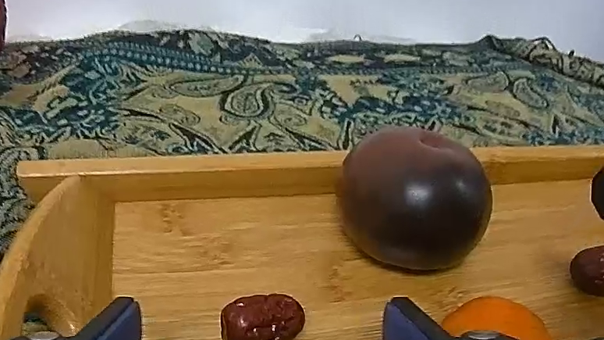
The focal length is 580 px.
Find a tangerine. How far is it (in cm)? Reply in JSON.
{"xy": [495, 313], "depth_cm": 16.4}
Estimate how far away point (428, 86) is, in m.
0.420
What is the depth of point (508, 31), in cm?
60.4
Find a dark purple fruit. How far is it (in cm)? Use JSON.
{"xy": [413, 193], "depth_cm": 21.1}
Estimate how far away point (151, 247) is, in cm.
23.1
